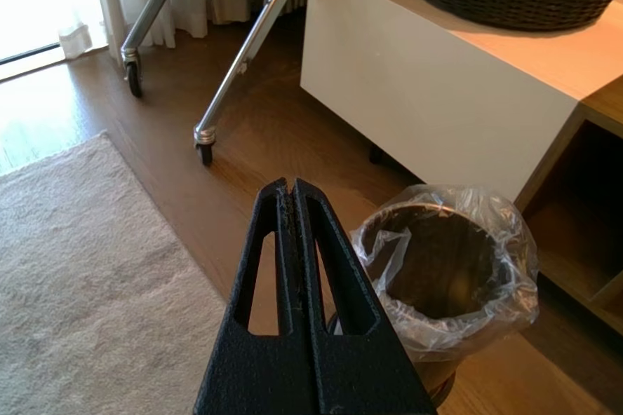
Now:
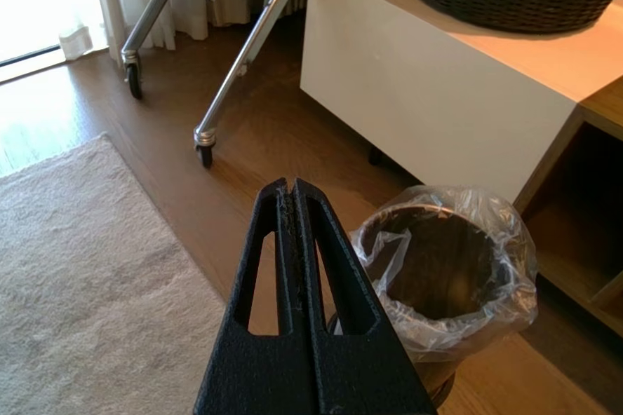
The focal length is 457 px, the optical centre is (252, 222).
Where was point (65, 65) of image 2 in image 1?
[65, 63]
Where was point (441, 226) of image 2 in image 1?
[442, 225]
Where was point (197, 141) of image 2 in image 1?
[197, 139]
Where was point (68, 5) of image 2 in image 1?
[66, 4]
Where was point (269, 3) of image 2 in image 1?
[269, 1]
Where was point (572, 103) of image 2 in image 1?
[573, 101]
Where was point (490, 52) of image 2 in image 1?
[490, 49]
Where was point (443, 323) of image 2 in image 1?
[443, 323]
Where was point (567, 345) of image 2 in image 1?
[567, 344]
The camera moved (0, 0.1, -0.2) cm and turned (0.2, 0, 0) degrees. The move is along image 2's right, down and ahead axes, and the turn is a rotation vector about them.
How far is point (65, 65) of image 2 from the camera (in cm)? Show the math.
Match in image 1: (65, 63)
Lens distortion: small
With the camera's turn undone = (65, 63) rotated by (-0.2, 0, 0) degrees = (65, 65)
Disparity in x = 65 - 65 = 0 px, too small to triangulate
Depth by eye: about 147.1 cm
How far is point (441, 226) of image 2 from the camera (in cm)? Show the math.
Match in image 1: (442, 225)
Lens distortion: small
With the camera's turn undone = (442, 225) rotated by (-0.2, 0, 0) degrees = (442, 227)
Disparity in x = 442 - 441 = 1 px, too small to triangulate
Depth by eye: about 65.7 cm
